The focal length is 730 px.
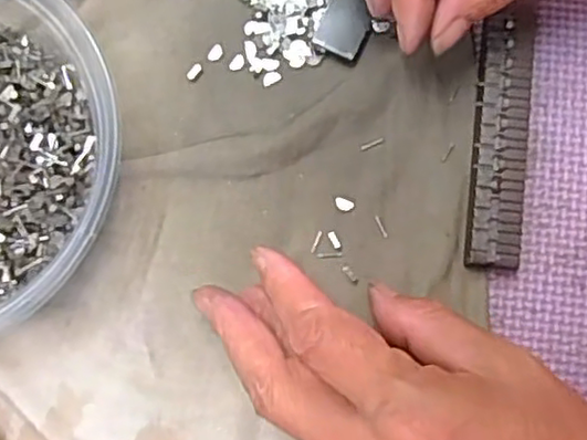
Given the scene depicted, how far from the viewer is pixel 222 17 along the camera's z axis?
28.7cm

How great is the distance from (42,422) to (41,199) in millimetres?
85

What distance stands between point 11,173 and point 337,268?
0.119 meters

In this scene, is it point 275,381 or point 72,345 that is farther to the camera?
point 72,345

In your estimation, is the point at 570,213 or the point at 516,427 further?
the point at 570,213

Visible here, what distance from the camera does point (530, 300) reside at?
274 millimetres

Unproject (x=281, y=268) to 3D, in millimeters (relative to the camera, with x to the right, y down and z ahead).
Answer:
(-4, 15, 232)

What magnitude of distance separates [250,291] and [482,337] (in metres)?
0.083

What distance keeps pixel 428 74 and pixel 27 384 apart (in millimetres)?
192

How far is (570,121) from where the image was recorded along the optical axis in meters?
0.286

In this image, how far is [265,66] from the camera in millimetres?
284

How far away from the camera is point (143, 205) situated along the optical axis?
10.85 inches

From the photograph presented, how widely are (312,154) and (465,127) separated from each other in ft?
0.196

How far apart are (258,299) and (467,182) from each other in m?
0.090

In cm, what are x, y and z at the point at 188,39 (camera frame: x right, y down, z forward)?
(-4.1, -7.0, 28.4)

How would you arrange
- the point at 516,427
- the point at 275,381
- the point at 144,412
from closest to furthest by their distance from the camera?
the point at 516,427
the point at 275,381
the point at 144,412

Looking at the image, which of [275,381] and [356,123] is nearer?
[275,381]

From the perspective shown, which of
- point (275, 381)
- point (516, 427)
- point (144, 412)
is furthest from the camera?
point (144, 412)

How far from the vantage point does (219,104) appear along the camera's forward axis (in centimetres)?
28.1

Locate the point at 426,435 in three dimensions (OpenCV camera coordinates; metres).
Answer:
(0.034, 0.056, 0.189)

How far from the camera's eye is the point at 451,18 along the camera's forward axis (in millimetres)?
245

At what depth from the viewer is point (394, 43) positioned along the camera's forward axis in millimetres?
285

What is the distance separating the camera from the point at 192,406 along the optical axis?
262 millimetres
